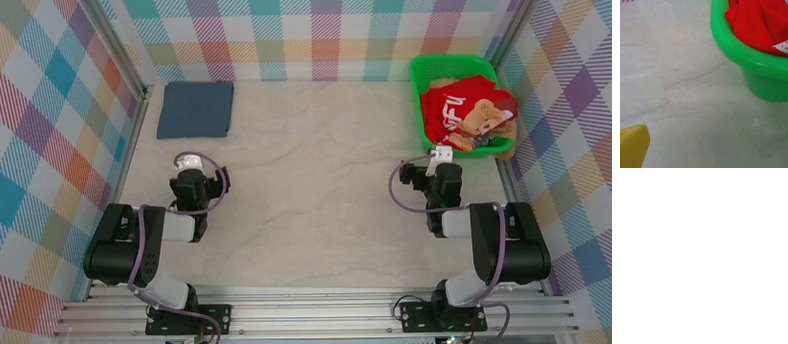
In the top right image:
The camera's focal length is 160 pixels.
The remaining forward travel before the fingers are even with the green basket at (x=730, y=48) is 3.7 cm.
